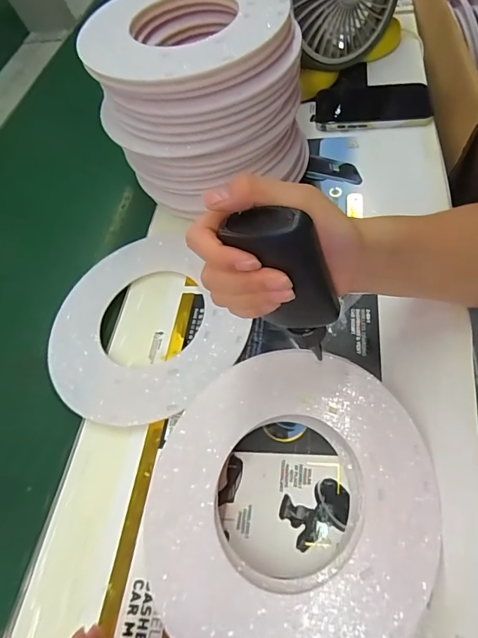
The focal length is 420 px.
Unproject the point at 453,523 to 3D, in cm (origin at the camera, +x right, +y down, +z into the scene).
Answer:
(15.4, 13.8, 30.5)

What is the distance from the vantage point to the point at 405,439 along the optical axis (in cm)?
30.4

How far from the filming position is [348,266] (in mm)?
261

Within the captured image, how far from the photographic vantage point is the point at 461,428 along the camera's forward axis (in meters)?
0.331

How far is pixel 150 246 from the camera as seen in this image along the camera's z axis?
47.5 cm

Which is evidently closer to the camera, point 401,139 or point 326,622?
point 326,622

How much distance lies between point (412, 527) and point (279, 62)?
37.5 centimetres

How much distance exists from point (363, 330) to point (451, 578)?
0.184 m

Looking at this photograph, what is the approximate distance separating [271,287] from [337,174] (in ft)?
0.967

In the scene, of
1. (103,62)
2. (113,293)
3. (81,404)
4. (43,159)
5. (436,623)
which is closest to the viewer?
(436,623)

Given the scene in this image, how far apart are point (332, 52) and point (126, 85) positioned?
0.393 m

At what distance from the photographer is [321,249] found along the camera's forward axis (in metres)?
0.240

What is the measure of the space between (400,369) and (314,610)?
0.183m

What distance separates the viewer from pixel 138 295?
0.458m

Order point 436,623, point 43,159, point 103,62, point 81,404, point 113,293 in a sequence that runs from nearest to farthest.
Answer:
point 436,623 < point 103,62 < point 81,404 < point 113,293 < point 43,159

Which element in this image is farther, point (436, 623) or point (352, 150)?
point (352, 150)

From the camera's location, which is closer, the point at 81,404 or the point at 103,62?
the point at 103,62

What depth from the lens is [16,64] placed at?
77.0 cm

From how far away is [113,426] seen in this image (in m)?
0.400

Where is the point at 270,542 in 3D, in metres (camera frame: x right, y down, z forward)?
(0.029, 0.154, 0.341)

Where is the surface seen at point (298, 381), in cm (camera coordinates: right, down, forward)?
(5.1, 4.4, 34.5)

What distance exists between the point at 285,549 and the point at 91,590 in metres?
0.140

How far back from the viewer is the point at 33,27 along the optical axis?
80.4cm
